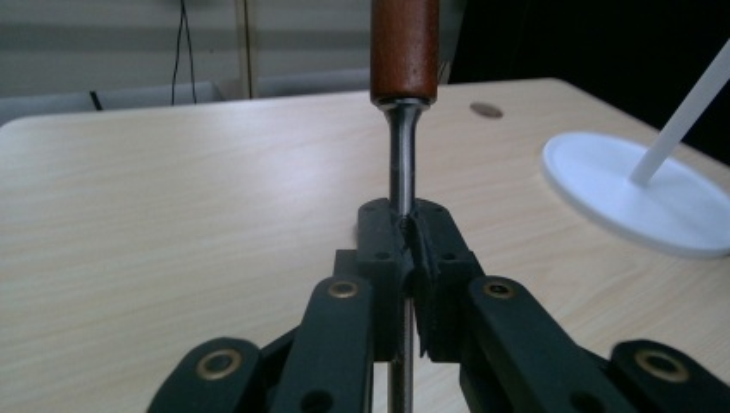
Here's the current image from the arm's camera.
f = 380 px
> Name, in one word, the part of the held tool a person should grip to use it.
Handle
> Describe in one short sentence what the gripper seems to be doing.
It is holding a metal-shafted tool upright above a table.
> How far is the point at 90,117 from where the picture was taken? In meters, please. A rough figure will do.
0.38
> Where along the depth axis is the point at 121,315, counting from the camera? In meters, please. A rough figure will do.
0.23
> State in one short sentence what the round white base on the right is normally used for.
It keeps the pole attached to it standing upright.
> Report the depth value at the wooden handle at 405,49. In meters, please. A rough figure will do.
0.10
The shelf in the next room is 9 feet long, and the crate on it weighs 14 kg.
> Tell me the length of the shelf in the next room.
9 feet
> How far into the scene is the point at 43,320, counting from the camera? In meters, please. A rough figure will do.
0.22
